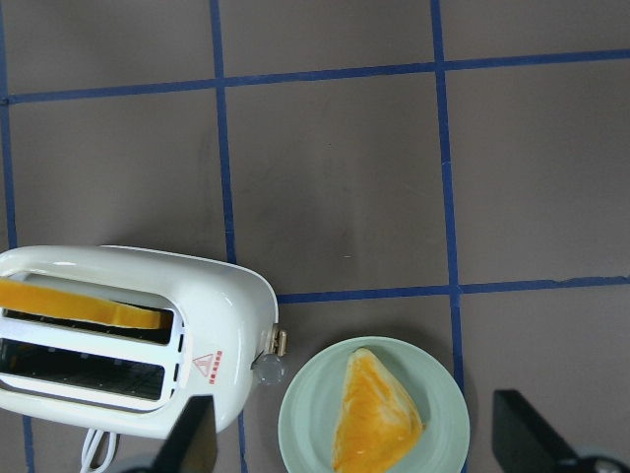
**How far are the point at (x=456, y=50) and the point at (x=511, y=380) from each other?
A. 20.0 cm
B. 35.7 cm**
B

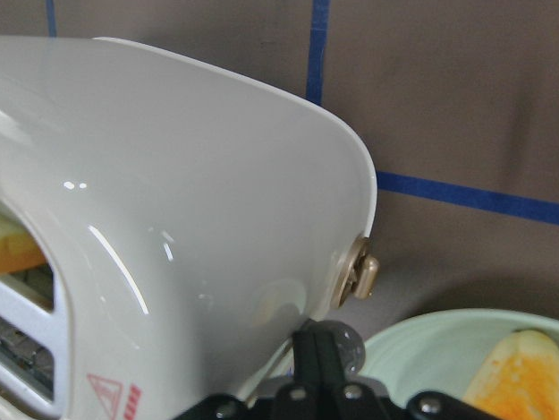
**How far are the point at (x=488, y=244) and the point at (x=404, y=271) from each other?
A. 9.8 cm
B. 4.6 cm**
B

